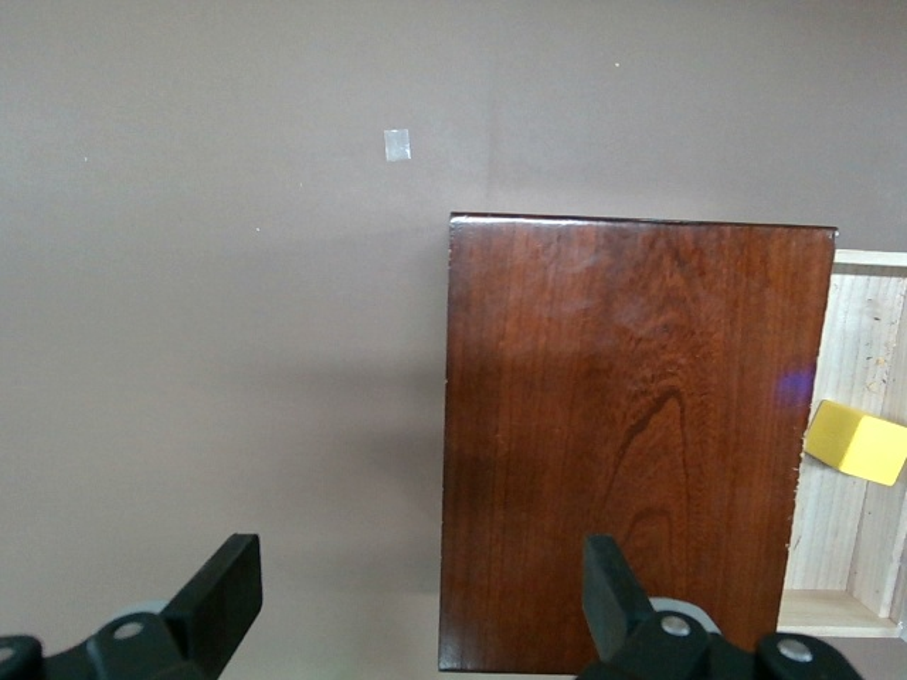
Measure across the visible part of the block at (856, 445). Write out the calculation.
Physical size ≈ 5.1 cm
Edges: (846, 473), (868, 413)
Apparent size = √((868 - 846)² + (473 - 413)²) = 64 px
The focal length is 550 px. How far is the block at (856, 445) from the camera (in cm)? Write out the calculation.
Depth = focal length × physical size / apparent size = 550 × 5.1 / 64 = 43.8 cm
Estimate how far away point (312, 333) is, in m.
0.580
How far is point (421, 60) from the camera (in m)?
0.532
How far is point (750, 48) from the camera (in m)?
0.533
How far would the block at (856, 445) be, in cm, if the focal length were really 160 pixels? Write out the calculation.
Depth = focal length × physical size / apparent size = 160 × 5.1 / 64 = 12.8 cm
